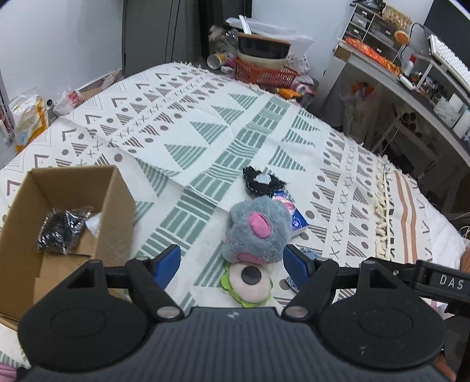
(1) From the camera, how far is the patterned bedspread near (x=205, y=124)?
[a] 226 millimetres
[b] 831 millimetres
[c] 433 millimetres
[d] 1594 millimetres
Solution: c
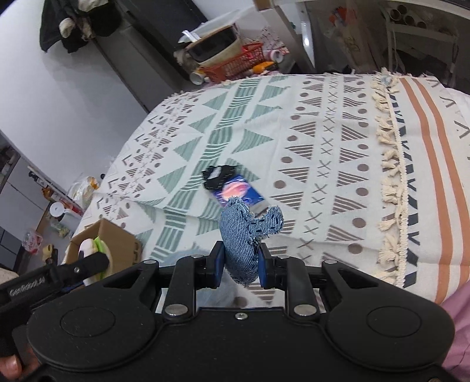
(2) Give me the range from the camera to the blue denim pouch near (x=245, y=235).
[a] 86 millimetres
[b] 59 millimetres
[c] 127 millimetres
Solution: c
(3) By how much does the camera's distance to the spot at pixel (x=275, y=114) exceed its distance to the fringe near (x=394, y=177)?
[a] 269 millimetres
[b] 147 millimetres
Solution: b
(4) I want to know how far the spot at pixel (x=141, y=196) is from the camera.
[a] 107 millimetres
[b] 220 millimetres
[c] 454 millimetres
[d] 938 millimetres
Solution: c
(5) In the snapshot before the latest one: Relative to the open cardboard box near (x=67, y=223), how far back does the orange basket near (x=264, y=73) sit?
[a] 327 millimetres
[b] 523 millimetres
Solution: a
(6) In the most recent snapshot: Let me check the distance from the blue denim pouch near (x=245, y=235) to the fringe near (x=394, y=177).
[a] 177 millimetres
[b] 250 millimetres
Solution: b
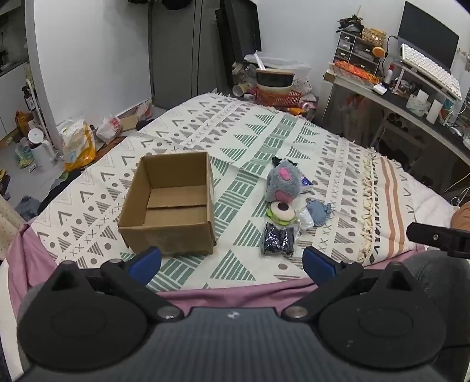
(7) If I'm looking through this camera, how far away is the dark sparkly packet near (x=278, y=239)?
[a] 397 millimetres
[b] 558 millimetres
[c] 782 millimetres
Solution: a
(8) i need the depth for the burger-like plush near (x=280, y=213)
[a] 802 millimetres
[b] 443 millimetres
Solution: b
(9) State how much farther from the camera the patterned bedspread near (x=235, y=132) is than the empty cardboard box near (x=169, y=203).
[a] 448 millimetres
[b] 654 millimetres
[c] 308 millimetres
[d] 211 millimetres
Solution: d
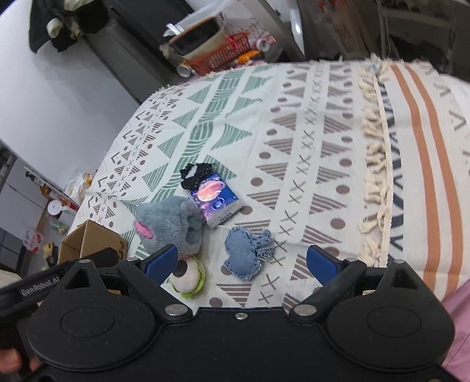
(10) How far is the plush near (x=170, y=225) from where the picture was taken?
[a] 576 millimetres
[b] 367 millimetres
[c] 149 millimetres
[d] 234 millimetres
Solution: d
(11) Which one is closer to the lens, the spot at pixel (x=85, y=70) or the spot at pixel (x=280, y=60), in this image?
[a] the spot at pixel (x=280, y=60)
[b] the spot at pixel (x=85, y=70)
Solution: a
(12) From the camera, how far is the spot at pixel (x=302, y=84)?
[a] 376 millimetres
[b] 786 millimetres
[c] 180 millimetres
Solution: a
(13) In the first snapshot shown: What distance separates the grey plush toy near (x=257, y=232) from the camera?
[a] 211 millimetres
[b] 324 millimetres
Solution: a
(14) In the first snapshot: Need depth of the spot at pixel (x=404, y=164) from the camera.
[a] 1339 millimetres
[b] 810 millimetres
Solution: b
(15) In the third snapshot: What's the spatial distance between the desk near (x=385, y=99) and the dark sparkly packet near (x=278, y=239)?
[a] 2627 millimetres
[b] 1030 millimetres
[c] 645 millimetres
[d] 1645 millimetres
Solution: c
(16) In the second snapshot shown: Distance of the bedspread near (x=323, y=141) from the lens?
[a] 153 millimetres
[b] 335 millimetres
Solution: b
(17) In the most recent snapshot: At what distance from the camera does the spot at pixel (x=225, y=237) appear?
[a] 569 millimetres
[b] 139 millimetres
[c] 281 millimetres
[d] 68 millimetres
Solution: c
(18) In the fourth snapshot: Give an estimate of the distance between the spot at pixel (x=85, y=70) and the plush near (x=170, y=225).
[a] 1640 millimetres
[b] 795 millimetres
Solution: a
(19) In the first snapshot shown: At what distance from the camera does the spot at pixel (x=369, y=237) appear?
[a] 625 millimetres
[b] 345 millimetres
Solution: b
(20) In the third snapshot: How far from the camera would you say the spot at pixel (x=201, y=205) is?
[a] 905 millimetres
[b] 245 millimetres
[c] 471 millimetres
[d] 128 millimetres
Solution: c
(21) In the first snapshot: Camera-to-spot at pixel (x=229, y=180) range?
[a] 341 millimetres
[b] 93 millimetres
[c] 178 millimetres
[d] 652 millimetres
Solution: a
